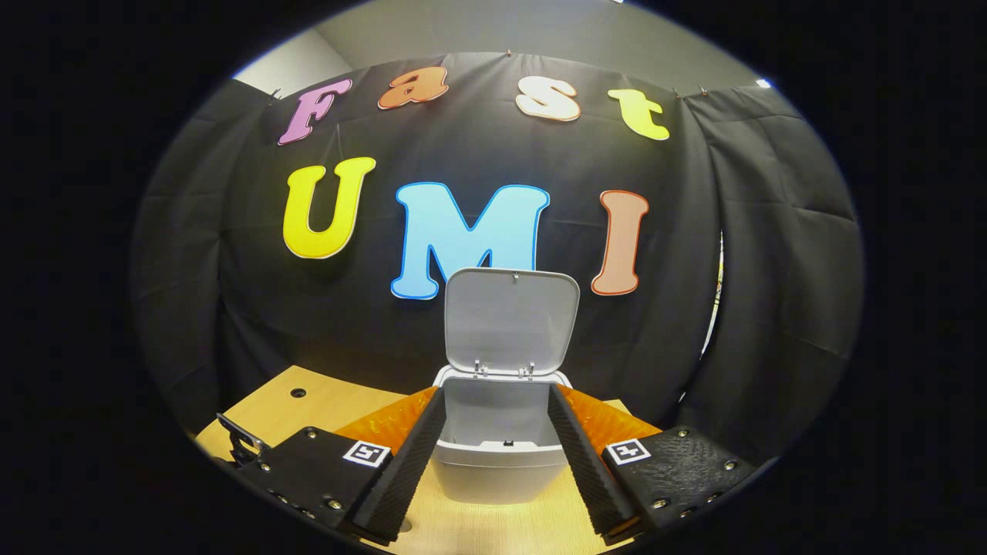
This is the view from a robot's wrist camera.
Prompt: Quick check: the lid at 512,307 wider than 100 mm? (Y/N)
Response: Y.

